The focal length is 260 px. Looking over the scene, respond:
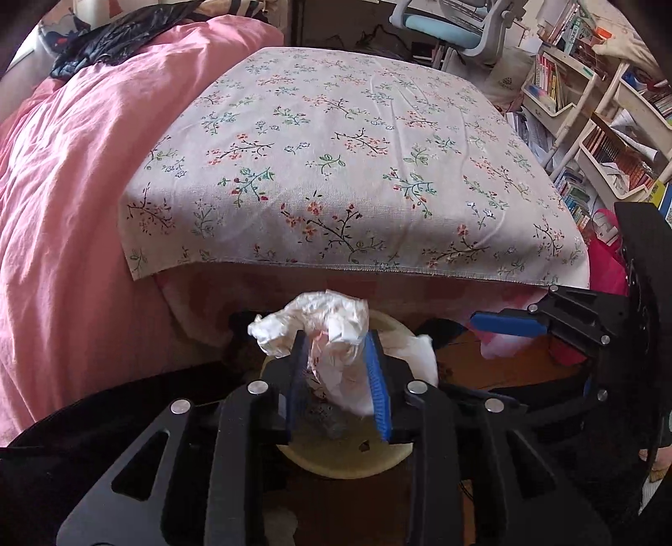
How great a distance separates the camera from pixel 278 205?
17.6 centimetres

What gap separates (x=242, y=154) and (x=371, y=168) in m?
0.11

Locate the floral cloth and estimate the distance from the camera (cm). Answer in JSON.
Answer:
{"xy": [349, 156], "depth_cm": 20.6}

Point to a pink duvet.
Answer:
(76,189)

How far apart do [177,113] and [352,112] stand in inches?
8.63

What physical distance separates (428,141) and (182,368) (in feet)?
1.30

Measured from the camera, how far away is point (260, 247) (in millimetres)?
204

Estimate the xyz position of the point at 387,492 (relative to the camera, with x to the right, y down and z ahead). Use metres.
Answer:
(0.110, 0.453, 0.383)

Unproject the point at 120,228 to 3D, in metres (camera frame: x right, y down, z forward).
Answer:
(-0.185, -0.038, 0.164)

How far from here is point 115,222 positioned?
0.16m

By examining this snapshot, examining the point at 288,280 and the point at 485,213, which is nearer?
the point at 485,213

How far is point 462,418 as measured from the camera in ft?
0.21

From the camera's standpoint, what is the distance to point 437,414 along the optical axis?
0.206 feet

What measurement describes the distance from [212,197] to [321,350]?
5.46 inches

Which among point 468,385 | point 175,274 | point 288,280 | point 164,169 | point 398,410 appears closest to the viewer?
point 398,410

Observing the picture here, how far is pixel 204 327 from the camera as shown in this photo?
1.064 feet

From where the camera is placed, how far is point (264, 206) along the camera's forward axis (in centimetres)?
17.6

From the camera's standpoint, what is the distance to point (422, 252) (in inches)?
8.13

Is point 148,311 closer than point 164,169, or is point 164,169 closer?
point 164,169
